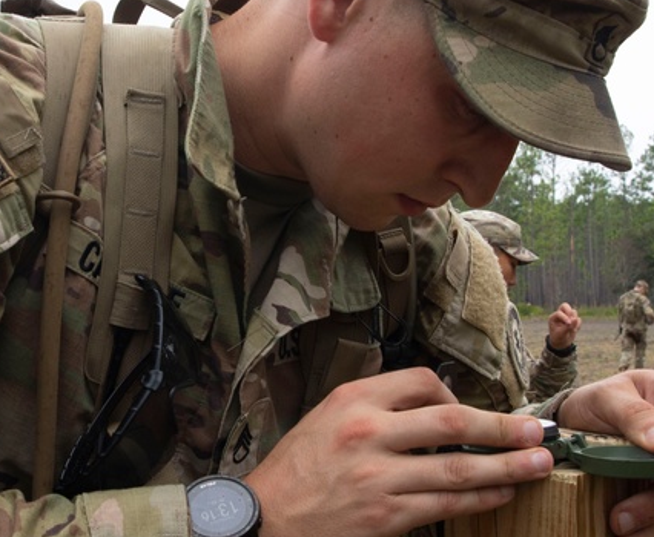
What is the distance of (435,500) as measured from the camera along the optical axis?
1.22 meters

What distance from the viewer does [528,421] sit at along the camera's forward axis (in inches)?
48.4

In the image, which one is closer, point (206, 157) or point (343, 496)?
point (343, 496)

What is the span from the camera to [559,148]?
1.34m

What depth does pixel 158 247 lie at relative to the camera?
1489mm

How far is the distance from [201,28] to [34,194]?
41cm

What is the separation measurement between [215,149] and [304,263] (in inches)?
10.7

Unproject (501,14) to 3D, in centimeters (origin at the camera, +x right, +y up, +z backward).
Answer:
(23, 34, -135)

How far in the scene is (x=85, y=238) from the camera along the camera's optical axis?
1452 mm

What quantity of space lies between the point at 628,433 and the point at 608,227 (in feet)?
195

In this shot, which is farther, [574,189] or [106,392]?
[574,189]

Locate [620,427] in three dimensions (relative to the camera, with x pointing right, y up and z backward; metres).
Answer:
(0.43, -0.23, -1.50)

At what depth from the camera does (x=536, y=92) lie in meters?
1.36

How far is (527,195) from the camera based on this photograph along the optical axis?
58.4 m

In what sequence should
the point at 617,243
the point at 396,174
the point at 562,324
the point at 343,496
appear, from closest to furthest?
1. the point at 343,496
2. the point at 396,174
3. the point at 562,324
4. the point at 617,243

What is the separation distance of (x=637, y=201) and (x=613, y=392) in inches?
2301

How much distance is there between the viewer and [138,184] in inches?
58.6

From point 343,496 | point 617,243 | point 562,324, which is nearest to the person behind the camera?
point 343,496

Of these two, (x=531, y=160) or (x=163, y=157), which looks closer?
(x=163, y=157)

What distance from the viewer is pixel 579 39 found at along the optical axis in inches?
55.5

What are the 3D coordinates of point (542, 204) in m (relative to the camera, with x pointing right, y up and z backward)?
(12.23, 3.63, -57.65)

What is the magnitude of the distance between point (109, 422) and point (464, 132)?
2.13ft

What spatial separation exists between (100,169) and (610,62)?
751mm
